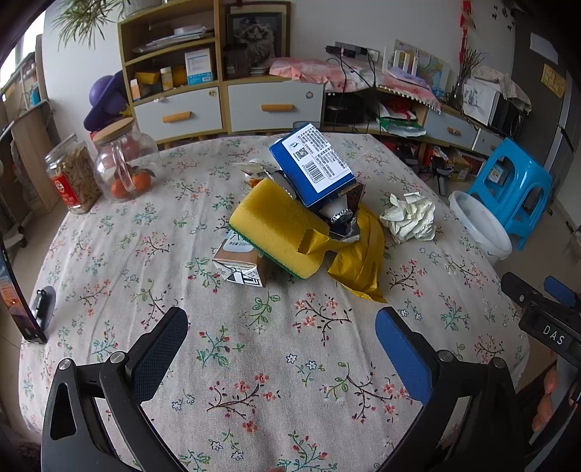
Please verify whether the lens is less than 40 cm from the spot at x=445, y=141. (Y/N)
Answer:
N
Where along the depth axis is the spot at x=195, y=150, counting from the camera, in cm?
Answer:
Looks like 40.9 cm.
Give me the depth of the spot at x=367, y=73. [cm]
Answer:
Somewhere near 68.6 cm.
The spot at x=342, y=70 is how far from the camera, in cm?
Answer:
Looks like 68.1 cm.
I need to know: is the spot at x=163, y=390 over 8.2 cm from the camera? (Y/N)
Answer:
Y
